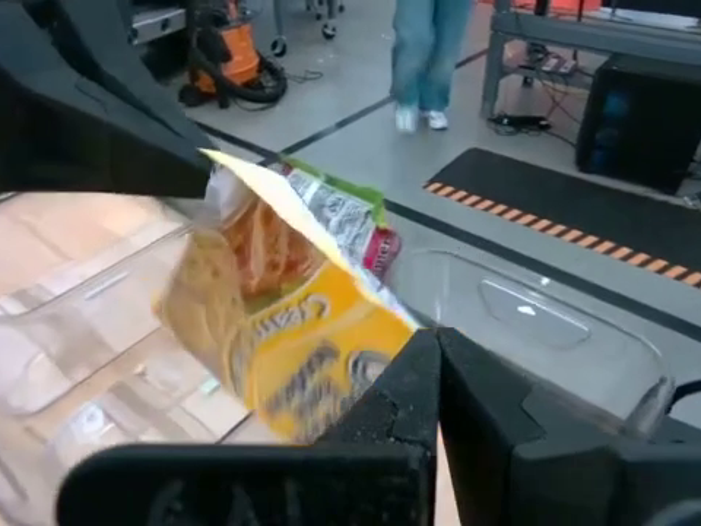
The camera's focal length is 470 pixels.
Q1. Would you say the spot at pixel (422, 291) or the spot at pixel (434, 76) is farther from the camera?
A1. The spot at pixel (434, 76)

Q2. Please determine how far apart the spot at pixel (660, 157) and the spot at pixel (659, 168) are.
A2. About 0.05m

Q3. What distance separates the spot at pixel (571, 256) from the camera?
A3. About 1.70m

Q4. Depth of the spot at pixel (660, 157) minus depth of the spot at pixel (253, 173)?
A4. About 1.74m

Q5. Is the spot at pixel (332, 82) or the spot at pixel (659, 168) the nearer one?
A5. The spot at pixel (659, 168)

